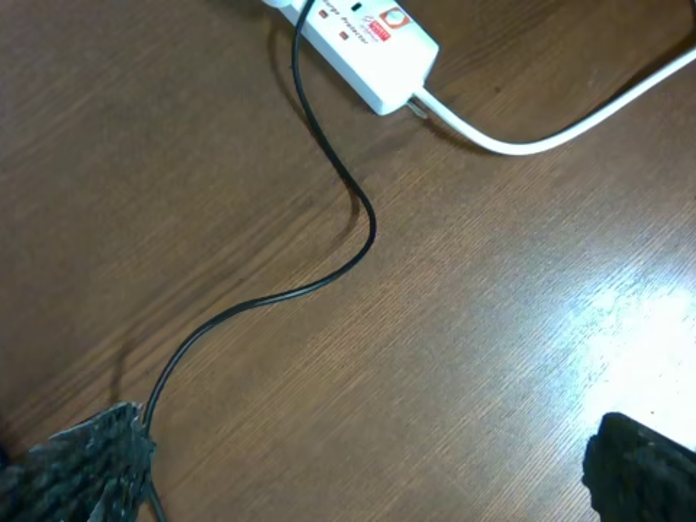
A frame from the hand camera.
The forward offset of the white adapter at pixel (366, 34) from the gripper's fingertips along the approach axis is 0.303 m.
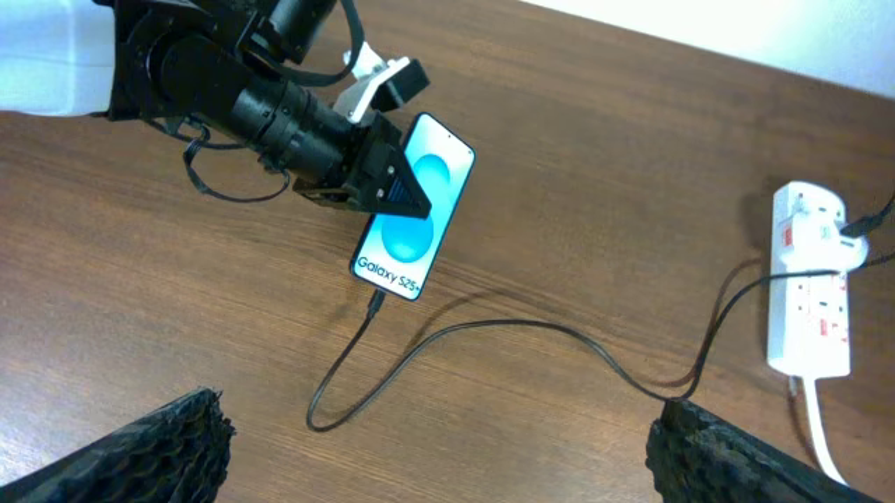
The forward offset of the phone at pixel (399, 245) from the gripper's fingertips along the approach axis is 0.300 m.
